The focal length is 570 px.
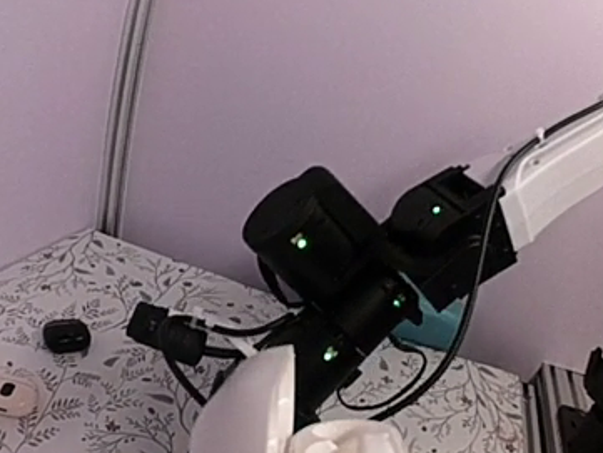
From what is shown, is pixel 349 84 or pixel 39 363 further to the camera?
pixel 349 84

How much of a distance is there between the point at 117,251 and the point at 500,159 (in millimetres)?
623

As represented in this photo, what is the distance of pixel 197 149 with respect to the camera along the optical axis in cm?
85.4

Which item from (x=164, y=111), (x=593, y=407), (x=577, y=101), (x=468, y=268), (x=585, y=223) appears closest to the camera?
(x=468, y=268)

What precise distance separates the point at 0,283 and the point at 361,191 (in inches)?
19.97

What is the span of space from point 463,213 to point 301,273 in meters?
0.11

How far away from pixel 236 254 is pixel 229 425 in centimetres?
79.8

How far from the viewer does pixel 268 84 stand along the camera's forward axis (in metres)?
0.79

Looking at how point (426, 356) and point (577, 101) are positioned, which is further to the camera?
point (426, 356)

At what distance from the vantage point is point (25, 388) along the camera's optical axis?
0.48 meters

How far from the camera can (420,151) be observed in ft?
2.48

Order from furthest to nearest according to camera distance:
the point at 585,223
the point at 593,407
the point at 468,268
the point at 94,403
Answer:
1. the point at 585,223
2. the point at 593,407
3. the point at 94,403
4. the point at 468,268

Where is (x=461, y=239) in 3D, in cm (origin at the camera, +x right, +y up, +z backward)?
(10.2, -0.8, -35.4)

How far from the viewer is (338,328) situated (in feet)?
1.20

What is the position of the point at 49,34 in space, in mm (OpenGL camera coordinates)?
(-328, 247, -662)

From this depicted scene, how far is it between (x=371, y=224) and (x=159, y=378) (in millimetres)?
339

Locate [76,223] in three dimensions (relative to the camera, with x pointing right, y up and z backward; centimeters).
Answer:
(-35.7, 0.7, -85.6)

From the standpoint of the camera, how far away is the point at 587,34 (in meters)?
0.65

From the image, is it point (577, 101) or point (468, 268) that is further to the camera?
point (577, 101)

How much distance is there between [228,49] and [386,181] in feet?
0.98

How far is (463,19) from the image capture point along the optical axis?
691 millimetres

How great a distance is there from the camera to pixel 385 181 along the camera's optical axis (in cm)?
78.0

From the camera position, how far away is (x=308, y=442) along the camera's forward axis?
9.1 centimetres
